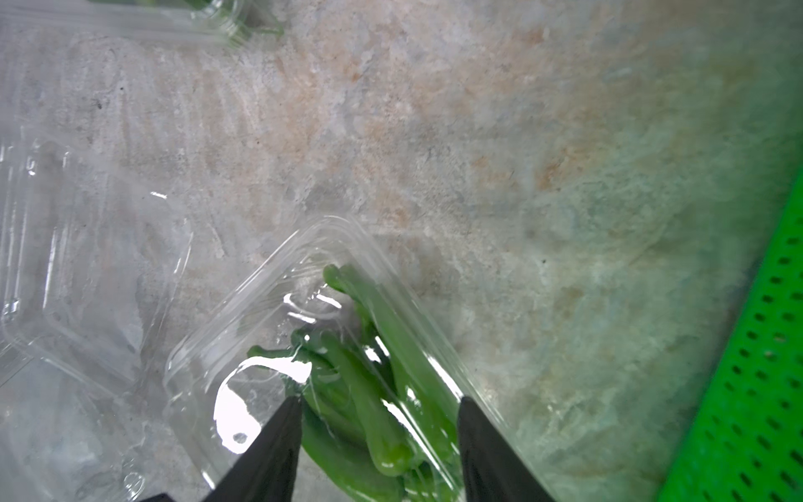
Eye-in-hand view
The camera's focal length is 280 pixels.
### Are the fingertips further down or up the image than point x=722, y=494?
up

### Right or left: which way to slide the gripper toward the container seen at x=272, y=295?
left

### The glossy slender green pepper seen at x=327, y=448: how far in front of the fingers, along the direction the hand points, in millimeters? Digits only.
26

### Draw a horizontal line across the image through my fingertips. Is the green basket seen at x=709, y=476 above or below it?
below

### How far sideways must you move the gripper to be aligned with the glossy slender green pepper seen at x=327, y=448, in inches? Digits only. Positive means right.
-1.3

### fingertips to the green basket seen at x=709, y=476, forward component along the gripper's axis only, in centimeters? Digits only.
0.5

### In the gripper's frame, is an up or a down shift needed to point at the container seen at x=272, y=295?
down

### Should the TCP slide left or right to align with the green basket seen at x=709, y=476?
right

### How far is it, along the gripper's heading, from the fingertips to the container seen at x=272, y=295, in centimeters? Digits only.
10.0

